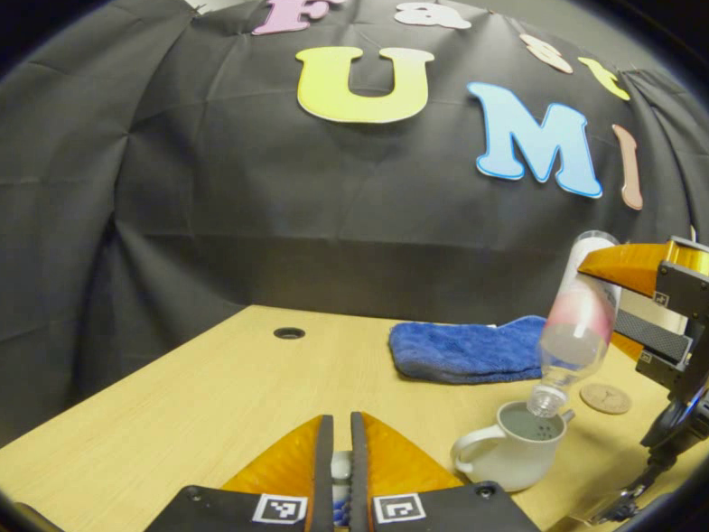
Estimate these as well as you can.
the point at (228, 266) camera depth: 63 cm
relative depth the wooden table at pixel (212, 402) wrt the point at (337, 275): -38 cm
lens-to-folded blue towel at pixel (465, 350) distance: 40 cm
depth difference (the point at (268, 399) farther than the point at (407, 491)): 22 cm
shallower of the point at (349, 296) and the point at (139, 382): the point at (139, 382)
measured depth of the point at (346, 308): 65 cm
